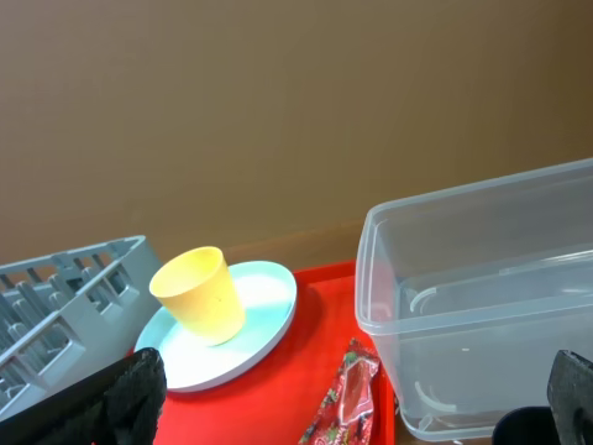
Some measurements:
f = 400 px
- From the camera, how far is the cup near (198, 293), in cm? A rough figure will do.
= 37
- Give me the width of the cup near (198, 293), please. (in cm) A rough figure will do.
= 6
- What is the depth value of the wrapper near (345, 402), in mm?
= 307
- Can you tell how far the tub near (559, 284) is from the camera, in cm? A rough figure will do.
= 37
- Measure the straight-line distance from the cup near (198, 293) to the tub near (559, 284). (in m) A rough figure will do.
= 0.34
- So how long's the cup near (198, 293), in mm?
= 101
